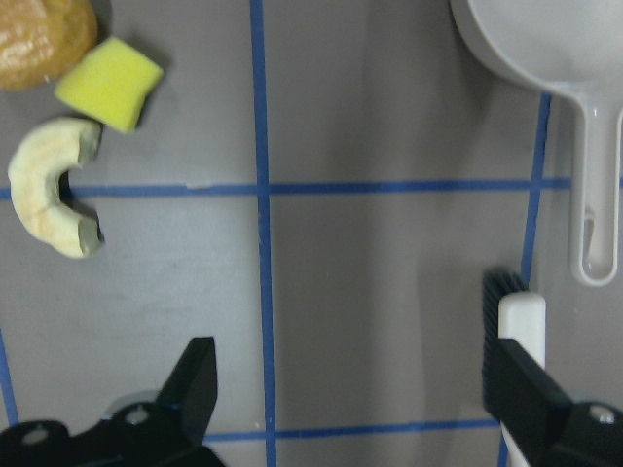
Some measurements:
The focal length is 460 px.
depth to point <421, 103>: 357 millimetres
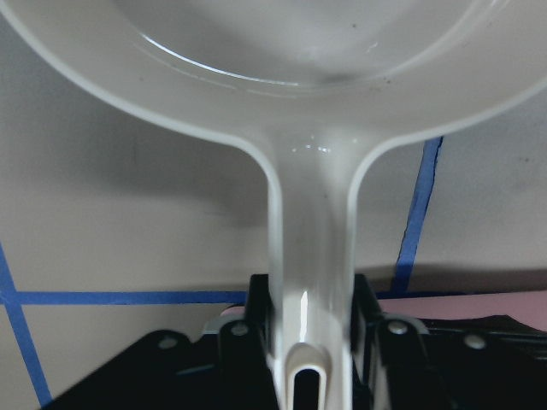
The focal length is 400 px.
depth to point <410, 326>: 107 millimetres
